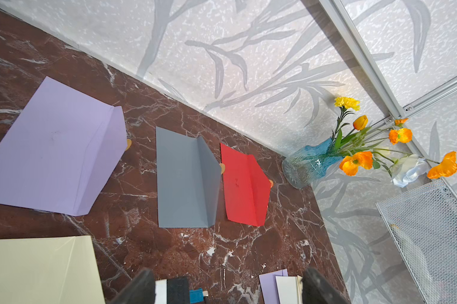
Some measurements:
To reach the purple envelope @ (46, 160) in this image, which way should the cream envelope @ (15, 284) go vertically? up
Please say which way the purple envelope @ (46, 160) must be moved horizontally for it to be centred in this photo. right
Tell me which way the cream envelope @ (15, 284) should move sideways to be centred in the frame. right
